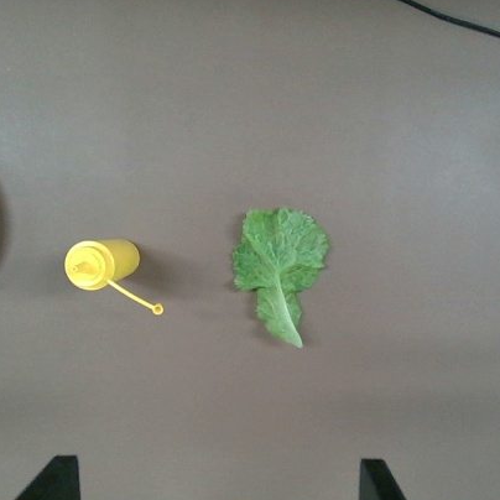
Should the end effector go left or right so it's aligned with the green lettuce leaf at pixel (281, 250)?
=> right
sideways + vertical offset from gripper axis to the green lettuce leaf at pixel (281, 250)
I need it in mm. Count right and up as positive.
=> [46, 65]
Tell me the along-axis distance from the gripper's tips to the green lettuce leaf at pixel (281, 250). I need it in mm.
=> 433
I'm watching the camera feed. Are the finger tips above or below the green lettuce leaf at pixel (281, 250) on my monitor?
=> below
